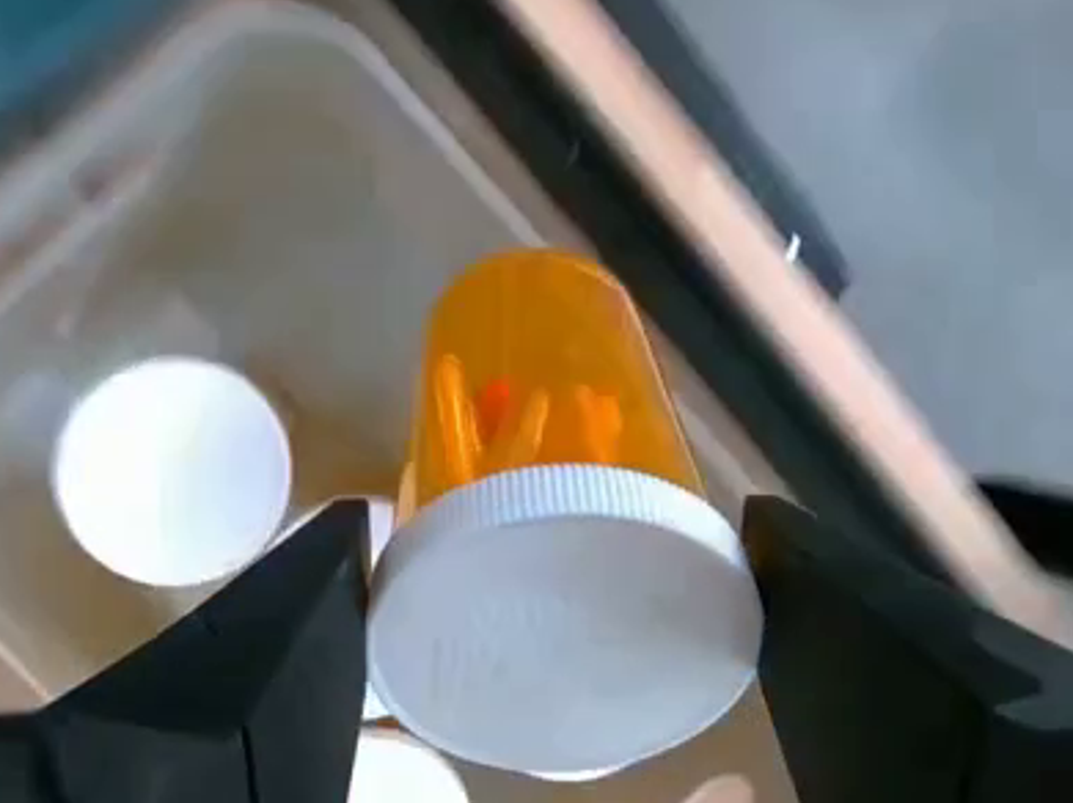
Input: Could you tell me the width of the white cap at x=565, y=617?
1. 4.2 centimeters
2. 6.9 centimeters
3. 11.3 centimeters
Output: 1
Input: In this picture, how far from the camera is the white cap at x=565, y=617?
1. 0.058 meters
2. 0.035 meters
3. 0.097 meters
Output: 3
